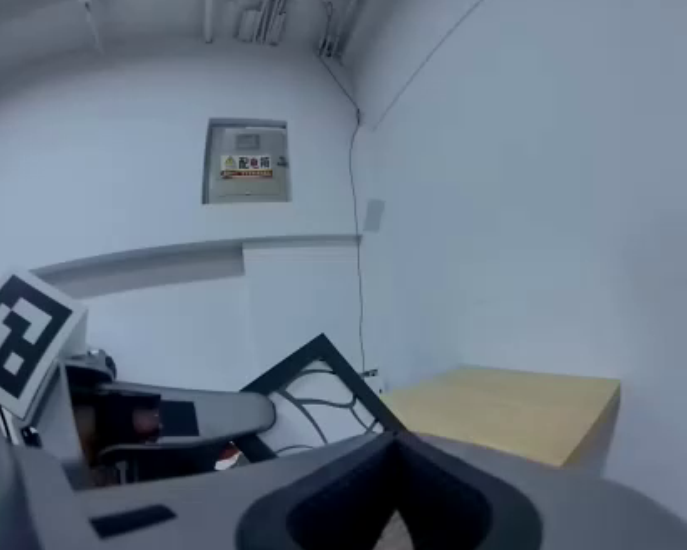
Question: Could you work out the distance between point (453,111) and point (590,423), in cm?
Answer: 114.2 cm

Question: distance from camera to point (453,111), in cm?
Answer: 89.5 cm

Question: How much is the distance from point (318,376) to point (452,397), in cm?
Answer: 56.6 cm

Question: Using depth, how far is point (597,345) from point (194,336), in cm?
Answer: 164.3 cm

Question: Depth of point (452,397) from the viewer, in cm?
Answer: 60.0 cm

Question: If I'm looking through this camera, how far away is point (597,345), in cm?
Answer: 43.8 cm

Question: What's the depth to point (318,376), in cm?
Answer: 20.6 cm

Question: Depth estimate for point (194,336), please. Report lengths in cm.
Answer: 122.7 cm

